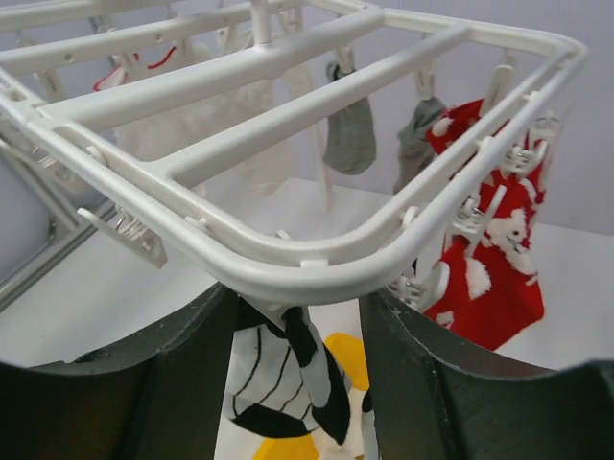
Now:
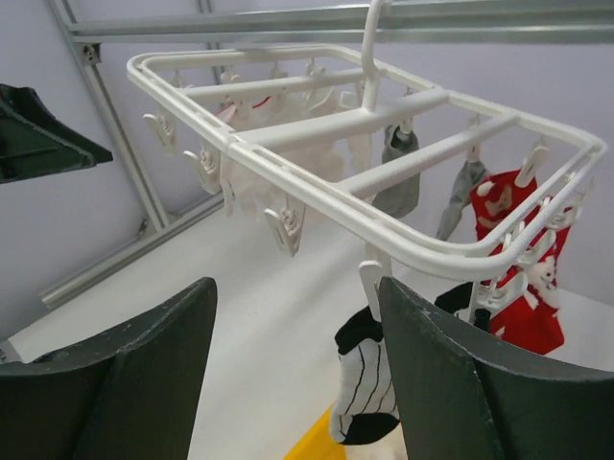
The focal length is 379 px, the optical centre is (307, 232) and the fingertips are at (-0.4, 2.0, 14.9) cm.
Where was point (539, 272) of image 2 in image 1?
[505, 230]
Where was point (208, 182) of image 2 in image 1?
[58, 179]
